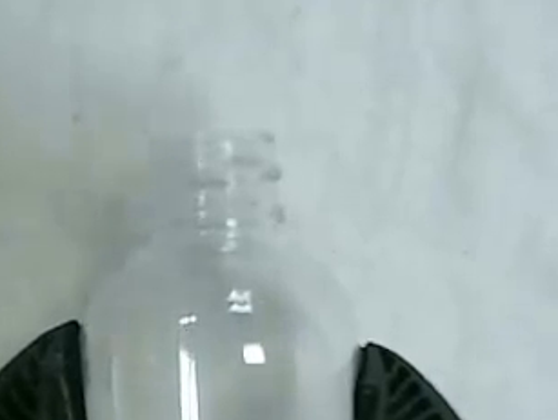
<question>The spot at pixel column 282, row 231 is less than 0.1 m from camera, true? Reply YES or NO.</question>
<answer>NO</answer>
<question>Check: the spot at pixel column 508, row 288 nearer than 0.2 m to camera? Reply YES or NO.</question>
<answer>YES</answer>
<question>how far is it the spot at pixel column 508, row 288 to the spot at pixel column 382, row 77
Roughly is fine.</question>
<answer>0.05 m</answer>
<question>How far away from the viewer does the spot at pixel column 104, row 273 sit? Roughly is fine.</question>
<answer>0.16 m</answer>
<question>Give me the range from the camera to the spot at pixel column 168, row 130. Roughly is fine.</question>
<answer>0.16 m</answer>
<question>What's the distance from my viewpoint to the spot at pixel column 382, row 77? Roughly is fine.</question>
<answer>0.16 m</answer>
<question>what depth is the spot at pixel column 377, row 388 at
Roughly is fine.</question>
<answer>0.12 m</answer>
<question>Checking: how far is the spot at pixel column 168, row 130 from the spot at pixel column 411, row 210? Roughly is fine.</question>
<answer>0.05 m</answer>
